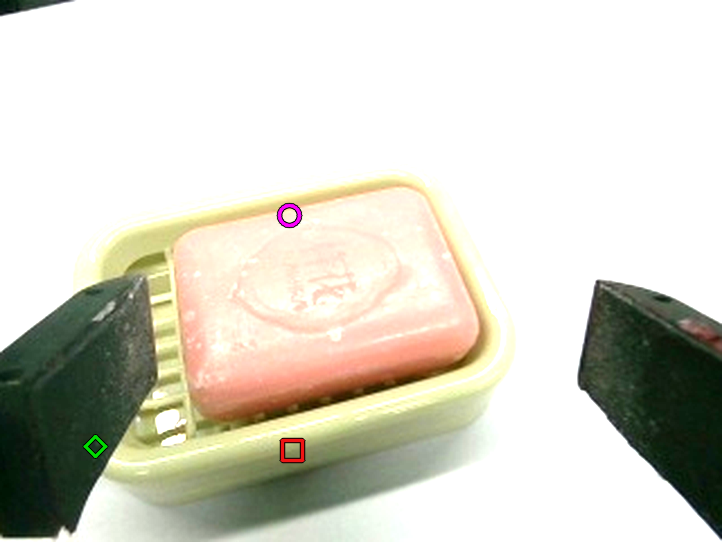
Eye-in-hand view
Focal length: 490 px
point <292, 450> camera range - 126 millimeters.
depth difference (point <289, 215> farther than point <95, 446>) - 72 millimeters.
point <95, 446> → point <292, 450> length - 64 millimeters.
